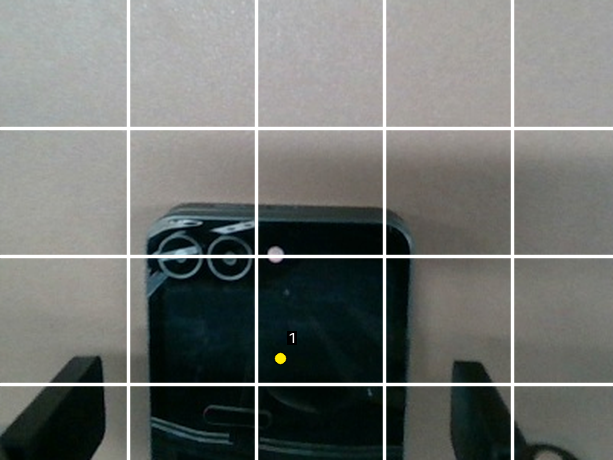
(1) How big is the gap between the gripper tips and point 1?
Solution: approx. 0.008m
